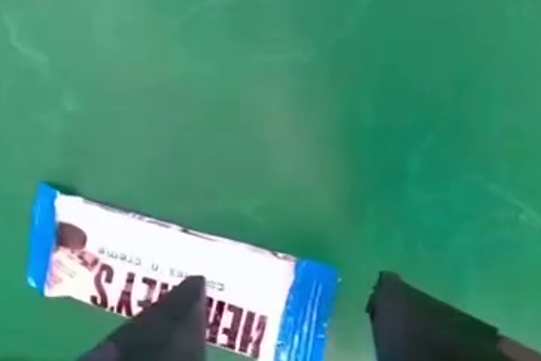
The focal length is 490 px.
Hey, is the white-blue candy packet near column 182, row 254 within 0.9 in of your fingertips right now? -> No
